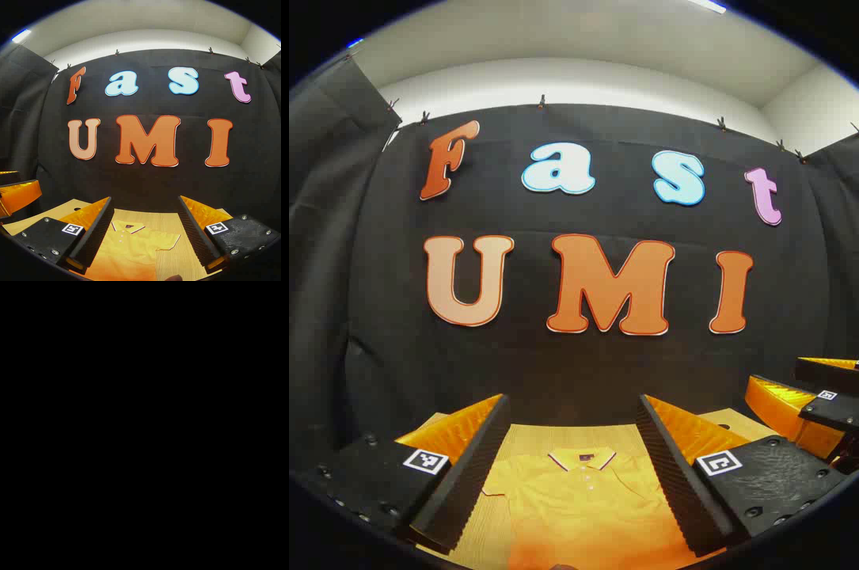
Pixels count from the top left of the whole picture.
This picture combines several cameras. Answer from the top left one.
How far does the camera sit from the collar @ (126, 226)? Answer: 48.9 centimeters
Distance, the collar @ (126, 226) to the point at (146, 136)? Answer: 55.6 centimeters
Are the camera and the point at (88, 89) separated by more than 200 centimeters? Write 1 for yes and 0 for no. Answer: 0
How far apart are the point at (88, 89) and the point at (131, 163) in real space, point to point? Answer: 63.4 centimeters
More than 200 centimeters between the camera and the point at (114, 150)? Write 1 for yes and 0 for no. Answer: 0
